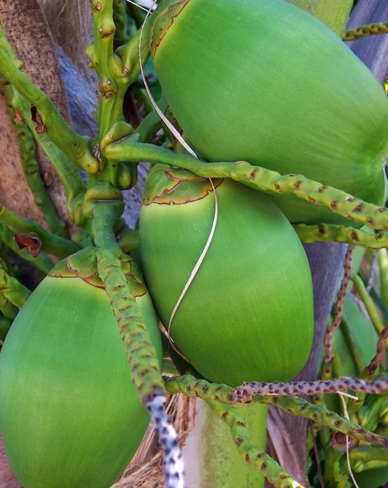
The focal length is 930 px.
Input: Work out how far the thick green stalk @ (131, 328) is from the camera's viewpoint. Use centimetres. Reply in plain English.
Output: The z-distance from the camera to the thick green stalk @ (131, 328) is 69.8 cm.
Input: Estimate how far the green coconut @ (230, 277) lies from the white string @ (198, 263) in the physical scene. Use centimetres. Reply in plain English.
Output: The vector from the white string @ (198, 263) to the green coconut @ (230, 277) has a length of 3.3 cm.
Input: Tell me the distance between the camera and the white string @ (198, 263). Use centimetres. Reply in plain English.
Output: The white string @ (198, 263) is at a depth of 84.1 cm.
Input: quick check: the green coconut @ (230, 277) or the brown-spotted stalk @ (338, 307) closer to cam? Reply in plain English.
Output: Looking at the green coconut @ (230, 277) and the brown-spotted stalk @ (338, 307), the camera sits closer to the green coconut.
